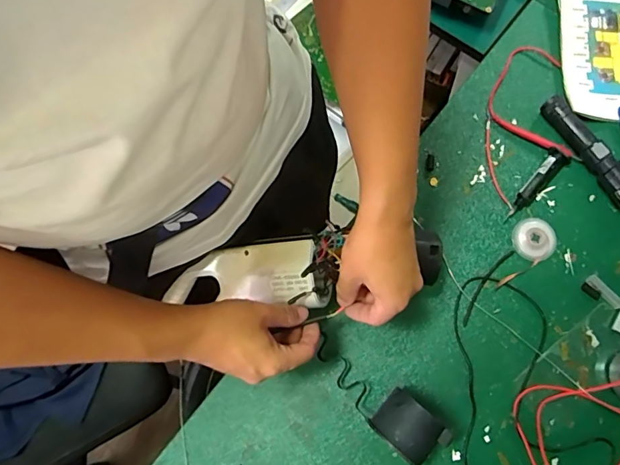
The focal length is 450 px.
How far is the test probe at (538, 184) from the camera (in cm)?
56.3
